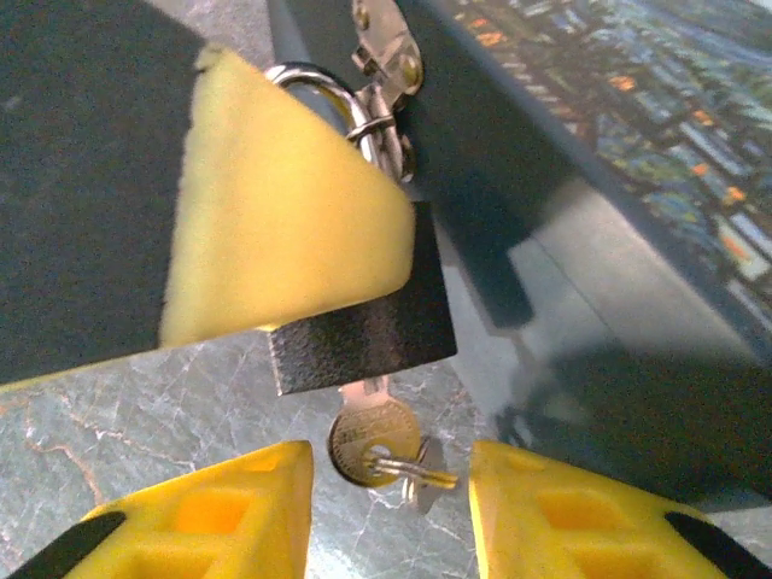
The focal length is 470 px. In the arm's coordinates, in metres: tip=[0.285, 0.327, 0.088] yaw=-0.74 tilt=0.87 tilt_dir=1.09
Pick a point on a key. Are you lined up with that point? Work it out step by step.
Key: pixel (372, 440)
Where the gripper would land if it went straight down: (392, 462)
Gap right in the image: about -0.002 m
Gap up in the image: about 0.004 m
Image right, in the arm's axes = (cos(yaw), sin(yaw)) = (cos(-0.74), sin(-0.74)) = (0.738, -0.674)
Image up, in the arm's axes = (-sin(yaw), cos(yaw)) = (0.674, 0.738)
Move = gap right * image right + gap up * image up = -0.002 * (0.738, -0.674) + 0.004 * (0.674, 0.738) = (0.001, 0.004) m
Target = tip + move = (0.285, 0.327) + (0.001, 0.004) = (0.286, 0.331) m
Length of the move = sqrt(0.001^2 + 0.004^2) = 0.004 m
Lined up (within 0.02 m)? 0.004 < 0.02, so yes
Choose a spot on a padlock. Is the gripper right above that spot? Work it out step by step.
Padlock: pixel (362, 332)
Where the gripper would land if it went straight down: (392, 462)
Gap right in the image: about 0.002 m
Gap up in the image: about 0.020 m
Image right, in the arm's axes = (cos(yaw), sin(yaw)) = (cos(-0.74), sin(-0.74)) = (0.738, -0.674)
Image up, in the arm's axes = (-sin(yaw), cos(yaw)) = (0.674, 0.738)
Move = gap right * image right + gap up * image up = 0.002 * (0.738, -0.674) + 0.020 * (0.674, 0.738) = (0.015, 0.013) m
Target = tip + move = (0.285, 0.327) + (0.015, 0.013) = (0.300, 0.340) m
Length of the move = sqrt(0.015^2 + 0.013^2) = 0.01985 m
Lined up (within 0.02 m)? 0.01985 < 0.02, so yes
